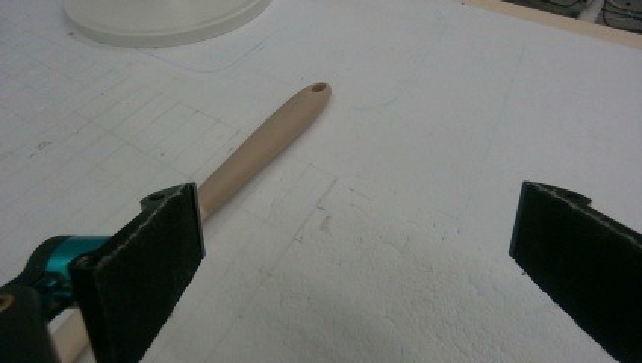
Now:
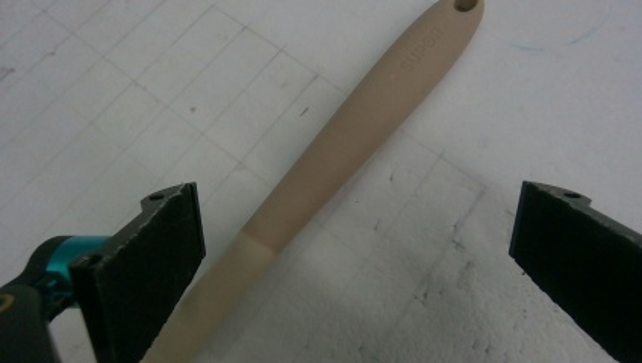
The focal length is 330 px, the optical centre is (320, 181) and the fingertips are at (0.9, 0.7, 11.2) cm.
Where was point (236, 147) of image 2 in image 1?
[188, 170]
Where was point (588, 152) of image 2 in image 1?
[396, 156]
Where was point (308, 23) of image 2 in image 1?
[234, 106]
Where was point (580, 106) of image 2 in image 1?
[391, 134]
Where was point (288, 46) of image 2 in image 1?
[222, 118]
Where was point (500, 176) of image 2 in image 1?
[345, 171]
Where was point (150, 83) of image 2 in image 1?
[137, 143]
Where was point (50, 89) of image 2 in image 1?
[73, 150]
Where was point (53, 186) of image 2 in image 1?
[67, 202]
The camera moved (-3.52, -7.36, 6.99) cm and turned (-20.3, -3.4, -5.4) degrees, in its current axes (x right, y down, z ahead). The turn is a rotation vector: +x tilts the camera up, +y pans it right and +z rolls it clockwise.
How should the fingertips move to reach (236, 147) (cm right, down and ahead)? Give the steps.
Same point in image 1: (188, 170)
Lens distortion: small
Without the rotation = (188, 170) rotated by (20.3, 3.4, 5.4) degrees = (208, 35)
Shift in y = 35 − 147 = -112 px
Pixels from centre = 35 − 181 = -146 px
Depth = (focal length × move down − pixels from centre × move ahead) ÷ shift = (330 × (-7.36) − (-146) × 6.99) ÷ (-112) = (-2428.8 − (-1020.54)) ÷ (-112) = -1408.26 ÷ (-112) = 12.6 cm
Right of the camera = (x − centre x) × depth ÷ focal length = (236 − 320) × 12.6 ÷ 330 = -3.2 cm
Down from the camera = (y − centre y) × depth ÷ focal length = (147 − 181) × 12.6 ÷ 330 = -1.3 cm
From the fingertips = (right, down, depth) − fingertips = (-3.2, -1.3, 12.6) − (0.9, 0.7, 11.2) = (-4.1, -2.0, 1.4) cm
Between the fingers? no
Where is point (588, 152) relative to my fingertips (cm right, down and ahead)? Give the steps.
Same point in image 1: (396, 156)
Lens distortion: small
Without the rotation = (396, 156) rotated by (20.3, 3.4, 5.4) degrees = (433, 38)
Shift in x = 433 − 588 = -155 px
Pixels from centre = 433 − 320 = 113 px
Depth = (focal length × move right − pixels from centre × move ahead) ÷ shift = (330 × (-3.52) − 113 × 6.99) ÷ (-155) = (-1161.6 − 789.87) ÷ (-155) = -1951.47 ÷ (-155) = 12.6 cm
Right of the camera = (x − centre x) × depth ÷ focal length = (588 − 320) × 12.6 ÷ 330 = 10.2 cm
Down from the camera = (y − centre y) × depth ÷ focal length = (152 − 181) × 12.6 ÷ 330 = -1.1 cm
From the fingertips = (right, down, depth) − fingertips = (10.2, -1.1, 12.6) − (0.9, 0.7, 11.2) = (9.3, -1.8, 1.4) cm
Between the fingers? no
